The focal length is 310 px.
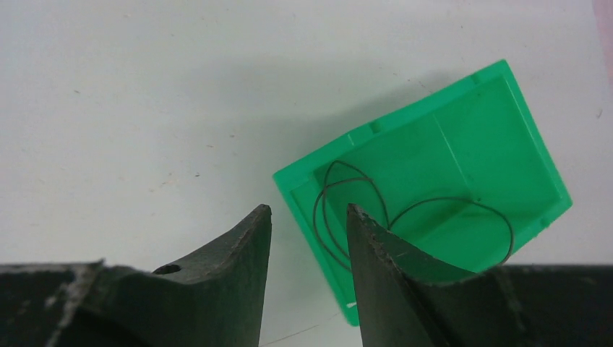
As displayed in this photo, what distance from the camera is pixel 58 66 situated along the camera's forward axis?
0.668ft

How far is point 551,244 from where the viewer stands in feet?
1.058

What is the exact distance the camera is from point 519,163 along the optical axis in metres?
0.237

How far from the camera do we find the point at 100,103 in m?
0.209

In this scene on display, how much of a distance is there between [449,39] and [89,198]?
340 millimetres

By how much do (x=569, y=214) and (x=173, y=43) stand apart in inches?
16.66

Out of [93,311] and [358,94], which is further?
[358,94]

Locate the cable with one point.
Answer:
(315, 217)

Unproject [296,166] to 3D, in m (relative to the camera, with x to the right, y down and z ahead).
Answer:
(-0.008, -0.005, 0.200)

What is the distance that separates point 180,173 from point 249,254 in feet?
0.489

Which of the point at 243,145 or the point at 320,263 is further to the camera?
the point at 243,145

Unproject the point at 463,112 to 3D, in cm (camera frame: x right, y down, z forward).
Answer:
(12.8, -5.2, 25.7)

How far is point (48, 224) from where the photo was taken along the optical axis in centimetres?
19.2

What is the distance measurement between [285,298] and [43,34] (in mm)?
245

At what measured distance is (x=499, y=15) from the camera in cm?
33.6

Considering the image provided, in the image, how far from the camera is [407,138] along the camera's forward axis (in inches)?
10.92

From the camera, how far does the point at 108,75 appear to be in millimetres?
212

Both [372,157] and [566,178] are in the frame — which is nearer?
[372,157]

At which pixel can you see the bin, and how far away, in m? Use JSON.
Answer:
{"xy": [477, 130], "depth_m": 0.255}
